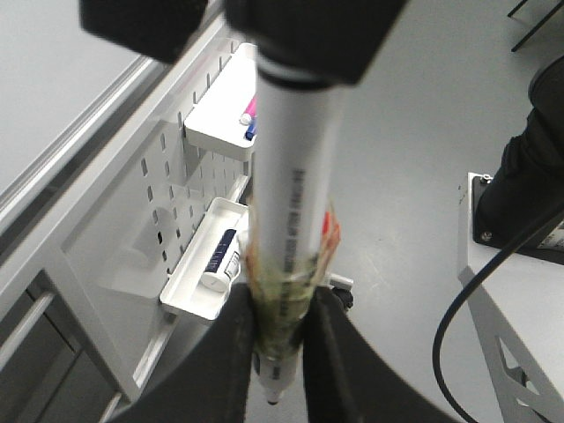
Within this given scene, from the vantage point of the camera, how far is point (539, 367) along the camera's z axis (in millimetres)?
301

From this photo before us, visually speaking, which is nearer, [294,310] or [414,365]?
[294,310]

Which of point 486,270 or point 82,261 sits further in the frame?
point 82,261

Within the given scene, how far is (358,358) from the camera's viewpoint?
8.0 cm

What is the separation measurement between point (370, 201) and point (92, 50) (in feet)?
3.889

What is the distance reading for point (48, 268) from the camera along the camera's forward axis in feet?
1.060

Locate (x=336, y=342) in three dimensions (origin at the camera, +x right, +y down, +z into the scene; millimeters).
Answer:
(10, 29, 84)

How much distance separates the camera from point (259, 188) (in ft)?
0.275

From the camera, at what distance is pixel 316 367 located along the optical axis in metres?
0.089

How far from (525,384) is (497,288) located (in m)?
0.073

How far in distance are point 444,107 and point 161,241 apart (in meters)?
1.499

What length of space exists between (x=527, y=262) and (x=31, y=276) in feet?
1.245

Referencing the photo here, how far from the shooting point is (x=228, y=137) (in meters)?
0.509

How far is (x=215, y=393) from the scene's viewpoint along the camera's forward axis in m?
0.067

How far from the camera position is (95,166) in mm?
350

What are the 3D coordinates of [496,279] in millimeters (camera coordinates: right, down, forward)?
(170, 68, 348)

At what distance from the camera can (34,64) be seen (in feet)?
0.843

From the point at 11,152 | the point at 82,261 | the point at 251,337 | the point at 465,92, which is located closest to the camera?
the point at 251,337

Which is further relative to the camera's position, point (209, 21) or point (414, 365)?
point (414, 365)

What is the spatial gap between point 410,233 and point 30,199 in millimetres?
1204

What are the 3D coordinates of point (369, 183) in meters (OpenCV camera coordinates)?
(0.292, -0.035, 1.456)

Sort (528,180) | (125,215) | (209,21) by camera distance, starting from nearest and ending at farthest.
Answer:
(528,180) → (125,215) → (209,21)

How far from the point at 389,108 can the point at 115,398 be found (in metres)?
1.439
